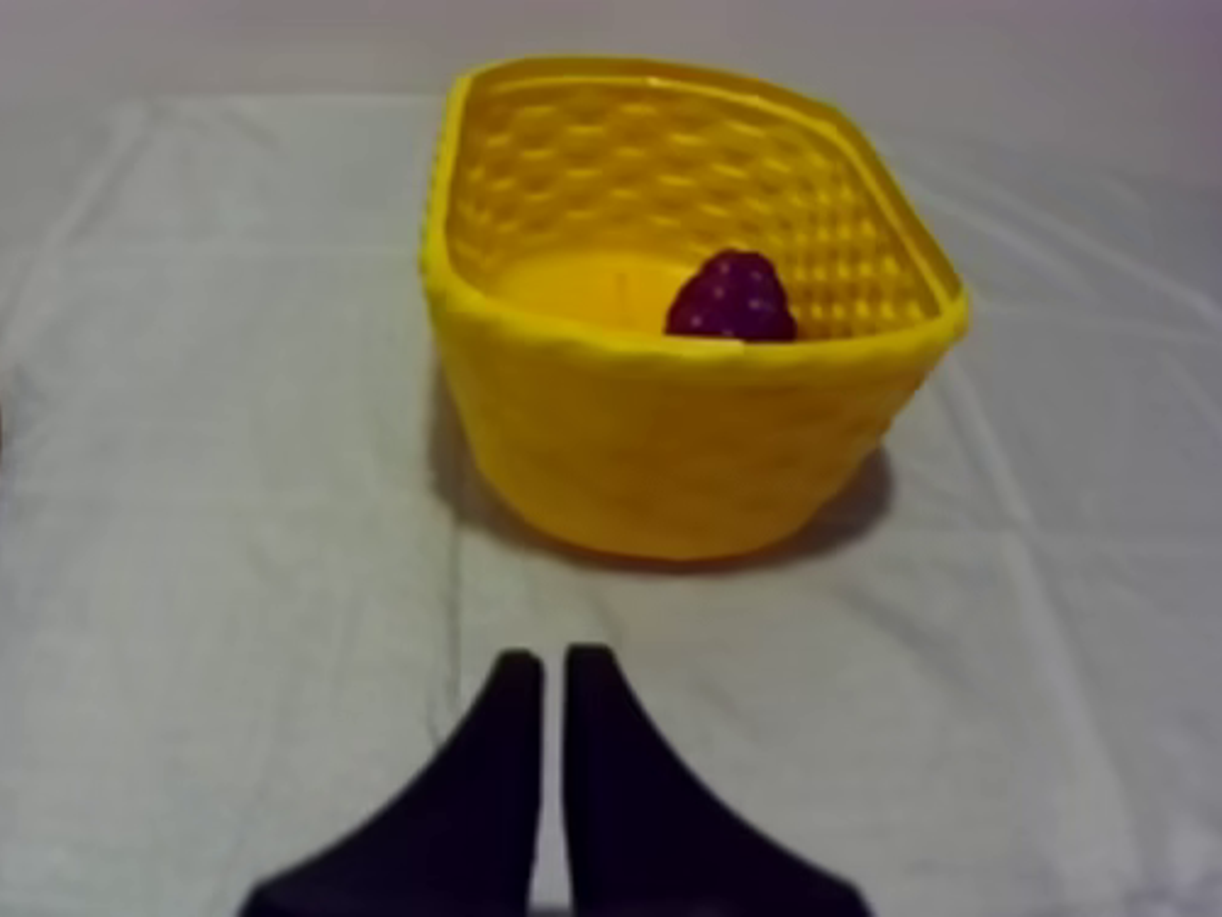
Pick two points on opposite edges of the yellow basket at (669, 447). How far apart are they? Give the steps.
Actual size ≈ 15.6 cm
Edge pixels: (426, 277), (942, 351)
Size in pixels = √((942 − 426)² + (351 − 277)²) = 521 px
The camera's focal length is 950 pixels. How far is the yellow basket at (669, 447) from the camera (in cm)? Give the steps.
Depth = focal length × actual size / size in pixels = 950 × 15.6 / 521 = 28.4 cm
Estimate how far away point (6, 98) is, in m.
0.563
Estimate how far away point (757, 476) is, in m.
0.296
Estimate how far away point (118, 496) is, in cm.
33.7
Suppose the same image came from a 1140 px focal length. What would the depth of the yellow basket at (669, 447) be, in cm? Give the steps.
Depth = focal length × actual size / size in pixels = 1140 × 15.6 / 521 = 34.1 cm
